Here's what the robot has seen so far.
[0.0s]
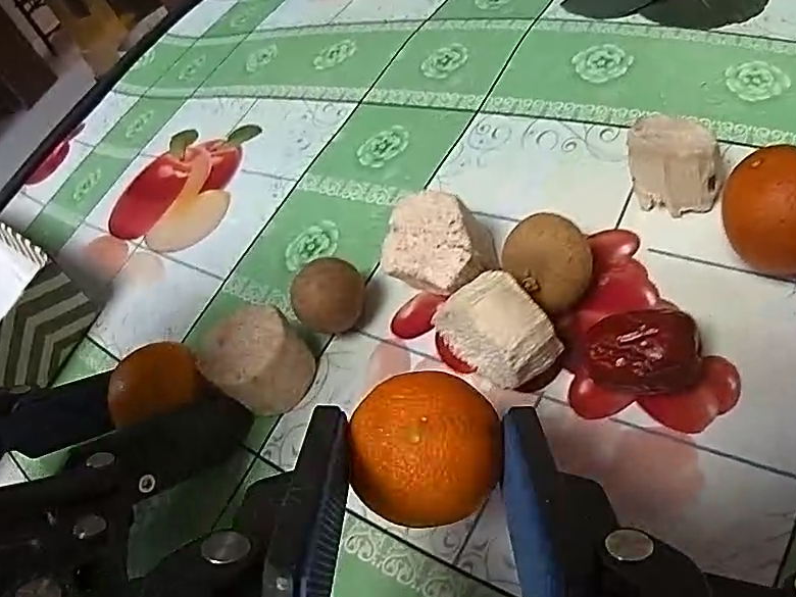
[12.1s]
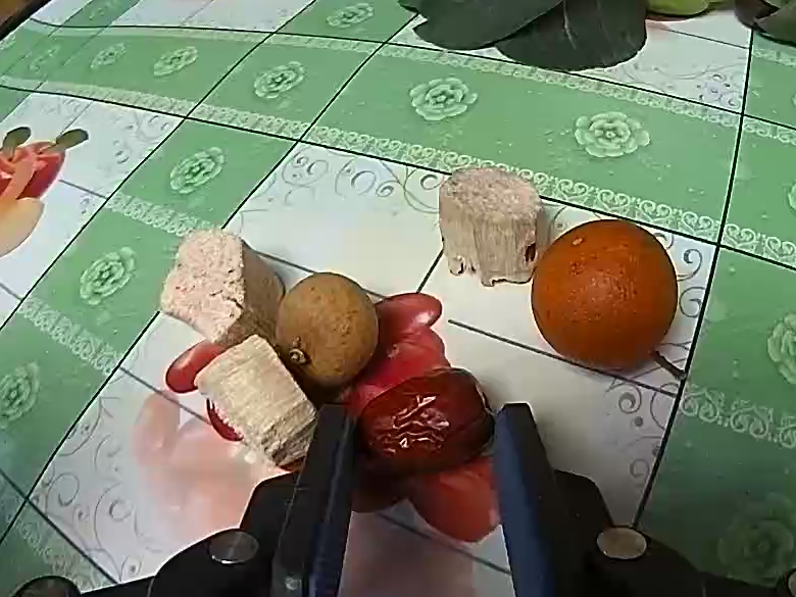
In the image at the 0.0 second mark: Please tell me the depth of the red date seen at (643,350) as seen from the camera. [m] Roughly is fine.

approximately 0.13 meters

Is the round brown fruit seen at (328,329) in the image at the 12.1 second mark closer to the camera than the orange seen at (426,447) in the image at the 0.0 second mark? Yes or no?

no

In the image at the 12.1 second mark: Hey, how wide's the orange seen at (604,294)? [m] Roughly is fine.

approximately 0.03 meters

